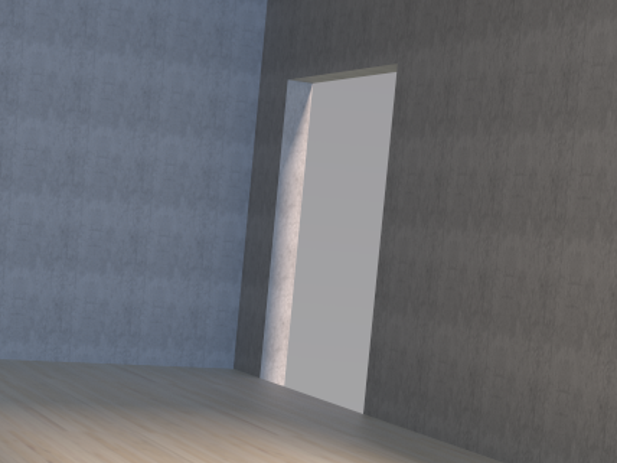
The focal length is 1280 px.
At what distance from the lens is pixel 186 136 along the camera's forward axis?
353 inches

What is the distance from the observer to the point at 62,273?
28.2ft

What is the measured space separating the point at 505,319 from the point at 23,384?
2.83 metres

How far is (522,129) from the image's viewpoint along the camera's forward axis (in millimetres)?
6412

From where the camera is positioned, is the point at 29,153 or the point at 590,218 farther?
the point at 29,153

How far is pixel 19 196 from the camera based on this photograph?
27.7 feet

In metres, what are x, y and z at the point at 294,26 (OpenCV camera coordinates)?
(-0.10, -1.39, 8.77)

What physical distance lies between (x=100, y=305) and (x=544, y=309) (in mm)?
3632

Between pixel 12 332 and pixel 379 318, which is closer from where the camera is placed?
pixel 379 318

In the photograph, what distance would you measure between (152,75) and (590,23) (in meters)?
3.67

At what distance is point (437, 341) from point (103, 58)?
325cm

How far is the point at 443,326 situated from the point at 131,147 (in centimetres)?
293

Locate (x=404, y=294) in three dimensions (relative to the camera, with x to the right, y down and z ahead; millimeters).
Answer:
(536, 359, 7241)

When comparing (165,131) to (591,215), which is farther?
(165,131)

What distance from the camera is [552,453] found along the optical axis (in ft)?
19.6

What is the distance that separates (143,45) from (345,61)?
1.54 meters

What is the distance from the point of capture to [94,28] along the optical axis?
28.3 feet

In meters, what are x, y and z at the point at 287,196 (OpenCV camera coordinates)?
(-0.15, -0.24, 8.84)

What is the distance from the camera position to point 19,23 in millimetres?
8389

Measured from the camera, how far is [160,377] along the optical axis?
327 inches

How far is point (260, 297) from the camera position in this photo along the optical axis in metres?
8.90

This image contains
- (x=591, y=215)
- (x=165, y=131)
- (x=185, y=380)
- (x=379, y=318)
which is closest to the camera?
(x=591, y=215)

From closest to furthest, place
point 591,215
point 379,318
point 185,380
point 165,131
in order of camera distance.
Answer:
point 591,215, point 379,318, point 185,380, point 165,131
